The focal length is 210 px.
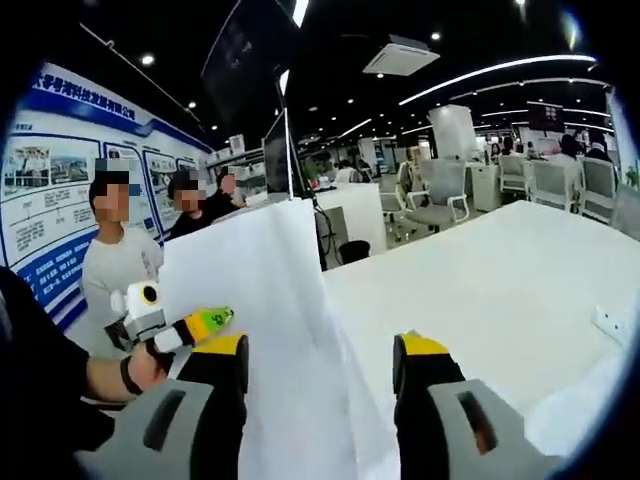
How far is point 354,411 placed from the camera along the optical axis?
14.8 cm

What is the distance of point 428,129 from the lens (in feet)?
15.021

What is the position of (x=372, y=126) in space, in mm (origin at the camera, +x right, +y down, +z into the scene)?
(1274, -2845, 4488)

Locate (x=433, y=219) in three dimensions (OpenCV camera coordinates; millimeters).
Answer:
(990, -203, 1651)

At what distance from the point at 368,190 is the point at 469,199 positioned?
104.78 inches

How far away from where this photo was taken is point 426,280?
32.2cm

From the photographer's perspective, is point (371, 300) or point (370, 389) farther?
point (371, 300)

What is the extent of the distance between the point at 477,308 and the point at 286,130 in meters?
0.540

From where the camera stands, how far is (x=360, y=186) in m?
1.981

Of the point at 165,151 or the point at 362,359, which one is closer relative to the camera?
the point at 362,359

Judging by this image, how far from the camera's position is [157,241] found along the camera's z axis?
1.861 metres

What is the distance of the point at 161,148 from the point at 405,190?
3.288 metres

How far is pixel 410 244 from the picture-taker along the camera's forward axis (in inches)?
18.44

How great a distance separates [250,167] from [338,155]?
6.761 ft

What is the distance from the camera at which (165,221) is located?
2.098m

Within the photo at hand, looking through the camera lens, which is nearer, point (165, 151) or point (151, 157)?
point (151, 157)

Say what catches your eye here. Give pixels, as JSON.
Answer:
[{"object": "large white table", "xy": [500, 279]}, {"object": "dark screen", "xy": [249, 61]}, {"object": "small socket block", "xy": [610, 322]}]

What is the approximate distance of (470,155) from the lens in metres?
4.704
